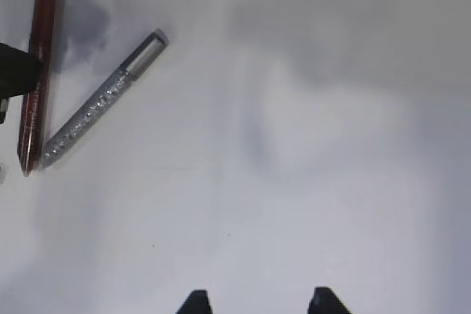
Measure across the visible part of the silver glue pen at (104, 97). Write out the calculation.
Physical size ≈ 13.1 cm
Edges: (40, 165), (164, 35)
Apparent size = √((164 - 40)² + (165 - 35)²) = 180 px
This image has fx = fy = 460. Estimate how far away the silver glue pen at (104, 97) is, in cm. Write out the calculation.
Distance = focal length × physical size / apparent size = 460 × 13.1 / 180 = 33.5 cm
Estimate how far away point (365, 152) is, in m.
0.30
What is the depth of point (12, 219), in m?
0.36
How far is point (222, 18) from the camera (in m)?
0.30
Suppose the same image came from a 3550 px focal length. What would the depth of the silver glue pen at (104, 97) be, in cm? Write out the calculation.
Distance = focal length × physical size / apparent size = 3550 × 13.1 / 180 = 258.4 cm
